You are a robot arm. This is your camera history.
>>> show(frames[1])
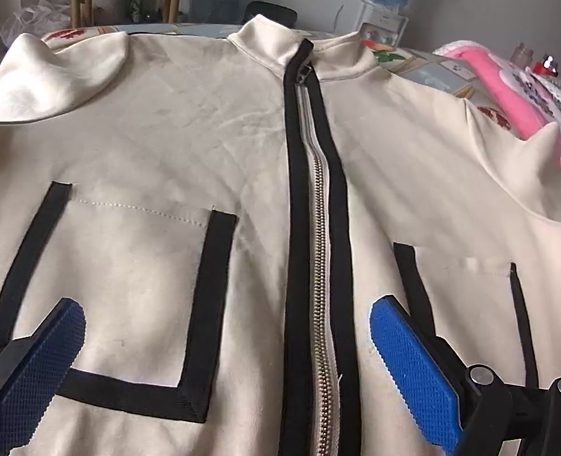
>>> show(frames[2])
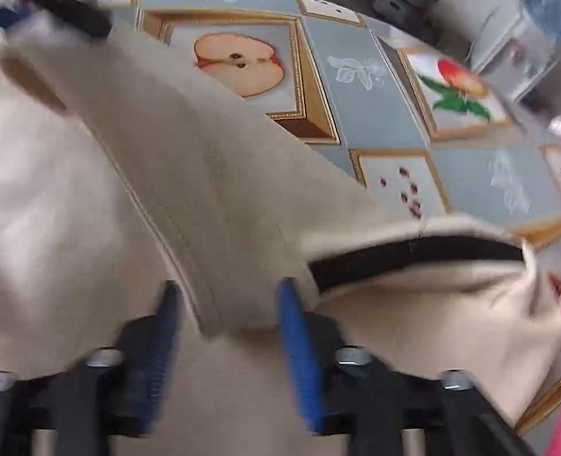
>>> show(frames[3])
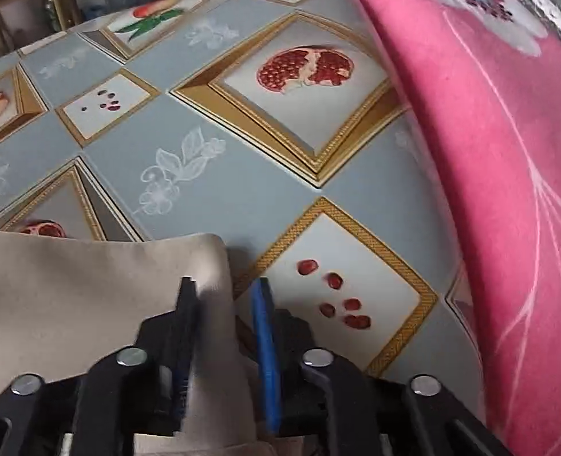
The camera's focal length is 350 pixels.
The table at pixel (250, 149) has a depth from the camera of 172mm.
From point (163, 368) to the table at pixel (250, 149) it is 122mm.
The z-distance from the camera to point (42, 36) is 1156mm.
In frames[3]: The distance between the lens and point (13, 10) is 954mm.
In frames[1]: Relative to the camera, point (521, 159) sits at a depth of 286mm.
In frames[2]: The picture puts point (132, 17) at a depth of 197mm.
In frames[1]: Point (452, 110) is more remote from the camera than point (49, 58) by 101mm.
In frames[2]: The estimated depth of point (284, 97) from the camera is 199mm.
